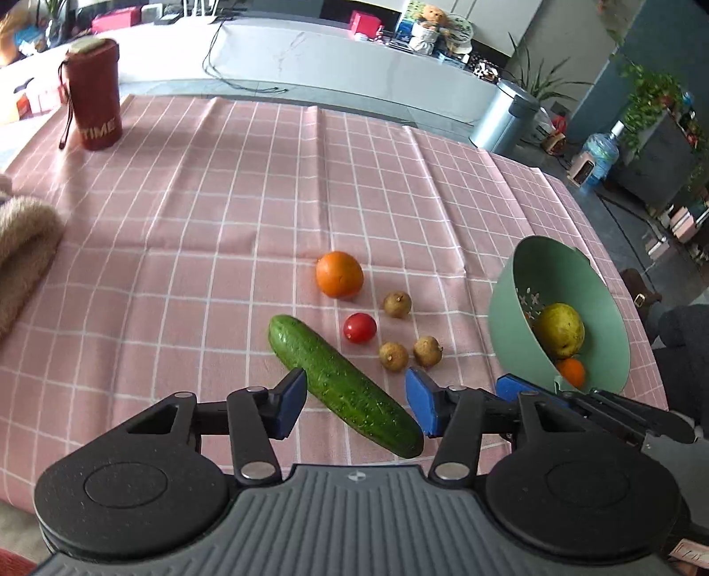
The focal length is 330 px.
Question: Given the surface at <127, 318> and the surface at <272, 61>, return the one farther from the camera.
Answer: The surface at <272, 61>

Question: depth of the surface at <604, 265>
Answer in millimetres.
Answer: Approx. 520mm

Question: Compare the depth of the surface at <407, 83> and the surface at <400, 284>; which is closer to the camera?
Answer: The surface at <400, 284>

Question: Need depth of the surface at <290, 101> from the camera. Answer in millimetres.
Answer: Approx. 1288mm

